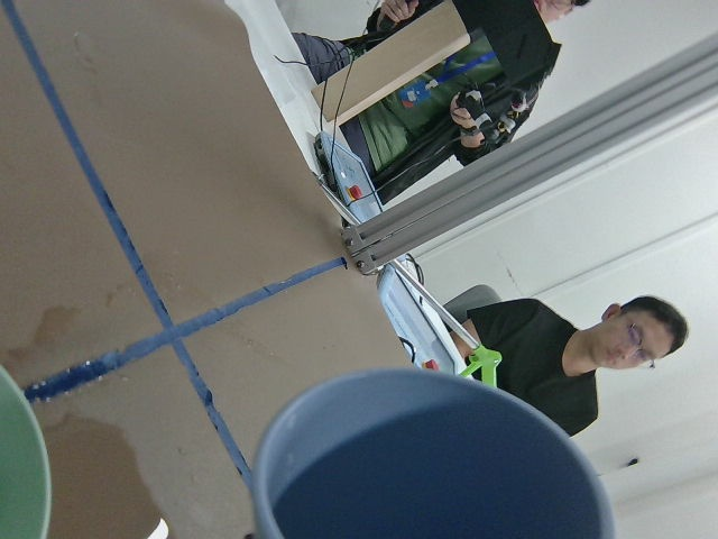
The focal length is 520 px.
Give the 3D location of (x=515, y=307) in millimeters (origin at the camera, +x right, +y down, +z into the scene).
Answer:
(472, 120, 1581)

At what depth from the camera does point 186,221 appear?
0.406 m

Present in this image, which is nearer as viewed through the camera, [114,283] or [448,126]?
[114,283]

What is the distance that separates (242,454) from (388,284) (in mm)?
709

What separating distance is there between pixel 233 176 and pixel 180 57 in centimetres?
13.7

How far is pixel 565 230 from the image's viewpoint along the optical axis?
246.4cm

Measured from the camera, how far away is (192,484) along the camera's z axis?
29.3cm

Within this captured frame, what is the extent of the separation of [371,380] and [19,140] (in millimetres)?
259

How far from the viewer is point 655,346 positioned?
1.438 meters

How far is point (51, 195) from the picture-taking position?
11.76 inches

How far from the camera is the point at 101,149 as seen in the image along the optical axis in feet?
1.169

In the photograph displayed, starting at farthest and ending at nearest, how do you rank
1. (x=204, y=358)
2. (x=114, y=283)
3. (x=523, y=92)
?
(x=523, y=92) → (x=204, y=358) → (x=114, y=283)

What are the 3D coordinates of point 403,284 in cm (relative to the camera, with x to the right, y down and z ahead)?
(9.4, 3.7, 113.2)

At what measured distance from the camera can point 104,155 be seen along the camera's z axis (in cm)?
35.6

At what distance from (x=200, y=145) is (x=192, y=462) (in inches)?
11.46

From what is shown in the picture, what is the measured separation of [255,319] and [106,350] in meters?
0.152

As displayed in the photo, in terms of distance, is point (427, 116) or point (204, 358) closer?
point (204, 358)

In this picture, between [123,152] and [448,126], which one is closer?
[123,152]

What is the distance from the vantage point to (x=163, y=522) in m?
0.266

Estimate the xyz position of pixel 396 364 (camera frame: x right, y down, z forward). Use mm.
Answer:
(46, 124, 664)

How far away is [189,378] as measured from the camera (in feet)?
1.082

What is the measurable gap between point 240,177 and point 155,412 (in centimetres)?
28.5

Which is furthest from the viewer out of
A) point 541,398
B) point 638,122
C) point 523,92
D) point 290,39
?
point 541,398
